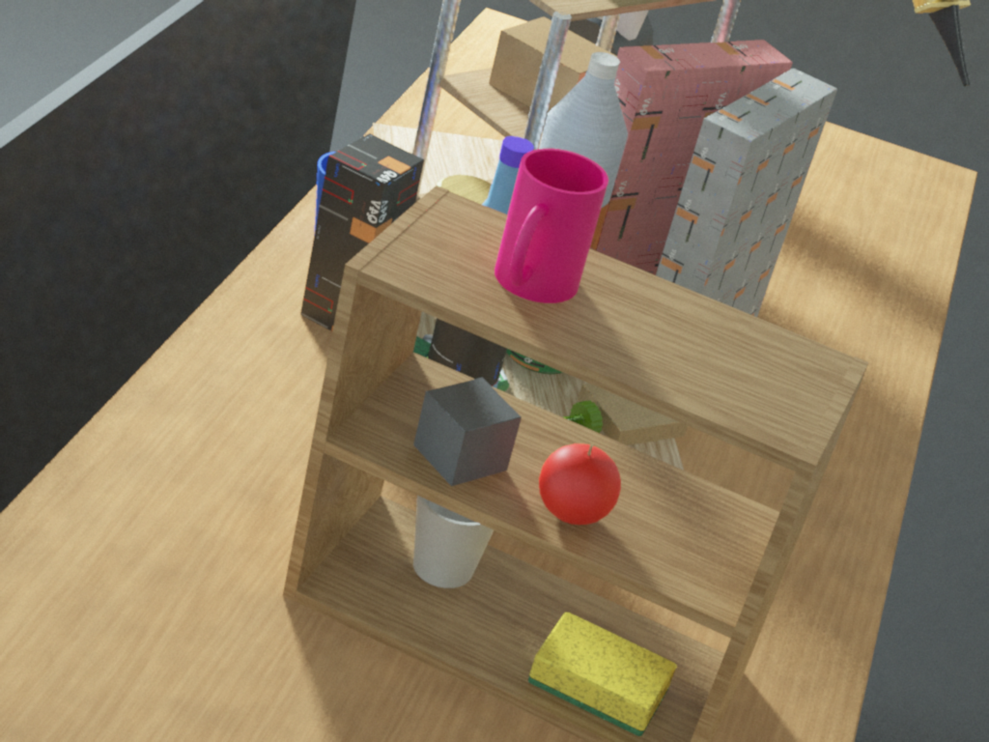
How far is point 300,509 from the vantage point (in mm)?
1490

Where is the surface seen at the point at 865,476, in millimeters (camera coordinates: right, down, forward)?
(391, 111, 1877)

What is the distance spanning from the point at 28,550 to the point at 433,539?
0.347 metres

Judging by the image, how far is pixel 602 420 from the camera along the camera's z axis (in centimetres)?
184.3

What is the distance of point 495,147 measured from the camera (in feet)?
7.574

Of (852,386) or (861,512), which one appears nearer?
(852,386)

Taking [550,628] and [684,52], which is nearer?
[550,628]

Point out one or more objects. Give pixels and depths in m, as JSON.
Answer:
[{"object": "cube", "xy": [466, 431], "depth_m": 1.400}]

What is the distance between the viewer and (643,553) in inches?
55.63

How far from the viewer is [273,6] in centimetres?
239.3

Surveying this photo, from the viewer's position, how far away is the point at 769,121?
1.822 m

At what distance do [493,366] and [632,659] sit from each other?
0.385 metres

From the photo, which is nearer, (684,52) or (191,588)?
(191,588)

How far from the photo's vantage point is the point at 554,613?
158.3 cm

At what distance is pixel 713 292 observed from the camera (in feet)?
6.263

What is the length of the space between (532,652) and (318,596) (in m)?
0.191

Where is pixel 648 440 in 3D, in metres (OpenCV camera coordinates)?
(0.159, 0.071, 1.843)

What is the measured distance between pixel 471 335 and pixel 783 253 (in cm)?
63.5
